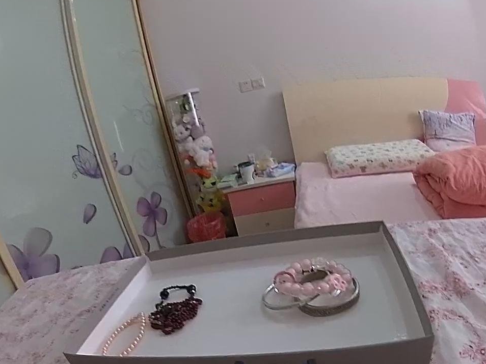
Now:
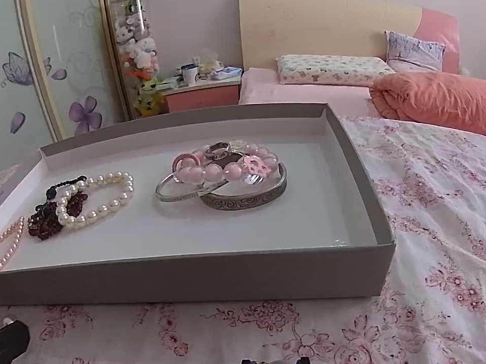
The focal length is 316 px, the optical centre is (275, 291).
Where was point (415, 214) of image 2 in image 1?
[453, 305]
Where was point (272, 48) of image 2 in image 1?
[319, 140]
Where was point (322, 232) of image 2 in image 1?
[387, 328]
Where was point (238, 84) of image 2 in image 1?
[293, 180]
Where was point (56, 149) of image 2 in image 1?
[159, 255]
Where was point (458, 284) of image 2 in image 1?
[483, 353]
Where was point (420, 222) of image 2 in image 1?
[456, 311]
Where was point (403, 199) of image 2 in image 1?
[444, 295]
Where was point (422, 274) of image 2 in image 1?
[457, 349]
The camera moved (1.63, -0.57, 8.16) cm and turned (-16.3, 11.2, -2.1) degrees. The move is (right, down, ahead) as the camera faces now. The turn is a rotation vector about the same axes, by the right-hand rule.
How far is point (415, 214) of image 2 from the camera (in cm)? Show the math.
Same point in image 1: (453, 305)
Lens distortion: too large to triangulate
Estimated depth ≈ 19.4 cm
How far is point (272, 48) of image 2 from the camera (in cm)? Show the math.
Same point in image 1: (319, 140)
Lens distortion: too large to triangulate
Estimated depth ≈ 152.9 cm
